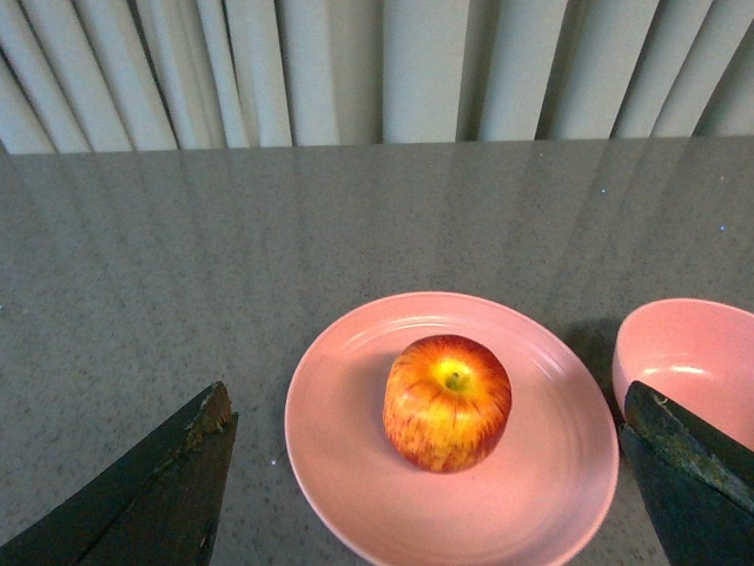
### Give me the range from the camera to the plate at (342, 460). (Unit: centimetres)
27.6 centimetres

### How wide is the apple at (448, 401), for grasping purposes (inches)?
2.6 inches

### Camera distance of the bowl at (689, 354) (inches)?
12.9 inches

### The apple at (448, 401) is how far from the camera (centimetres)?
23.4 centimetres

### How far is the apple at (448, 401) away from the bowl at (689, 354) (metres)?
0.208 metres

